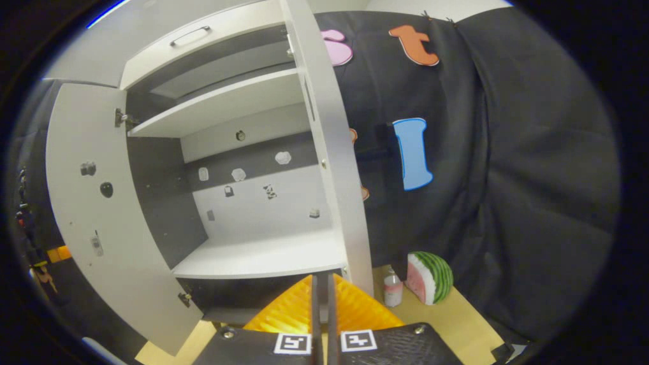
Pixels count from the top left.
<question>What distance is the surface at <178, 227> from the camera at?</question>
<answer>19.1 in.</answer>
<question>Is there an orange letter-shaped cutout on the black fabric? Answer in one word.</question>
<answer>Yes</answer>
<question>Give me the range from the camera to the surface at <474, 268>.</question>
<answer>27.0 in.</answer>
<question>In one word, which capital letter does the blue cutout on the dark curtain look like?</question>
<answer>I</answer>
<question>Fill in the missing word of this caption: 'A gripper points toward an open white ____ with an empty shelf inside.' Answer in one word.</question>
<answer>cabinet</answer>
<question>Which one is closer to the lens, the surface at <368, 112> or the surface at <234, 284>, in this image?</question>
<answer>The surface at <234, 284>.</answer>
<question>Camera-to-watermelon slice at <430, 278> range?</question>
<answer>17.5 in.</answer>
